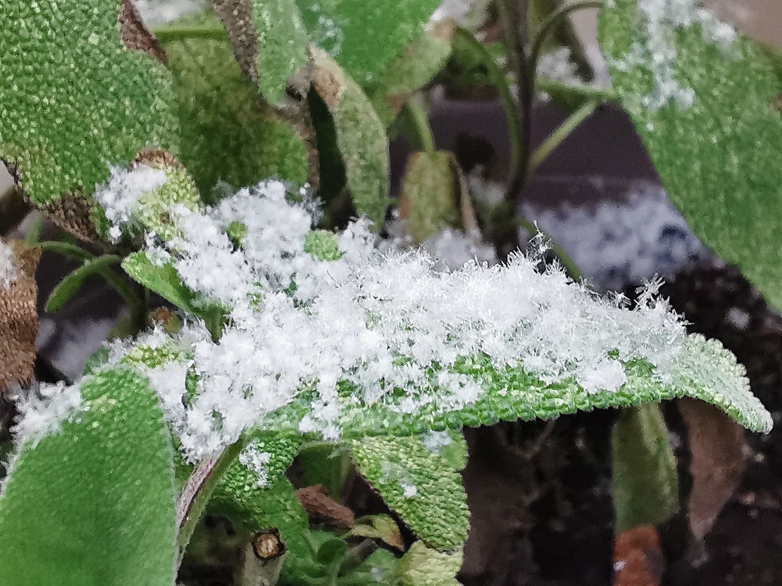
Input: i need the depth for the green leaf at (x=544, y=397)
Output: The estimated depth of the green leaf at (x=544, y=397) from the camera is 10.1 cm.
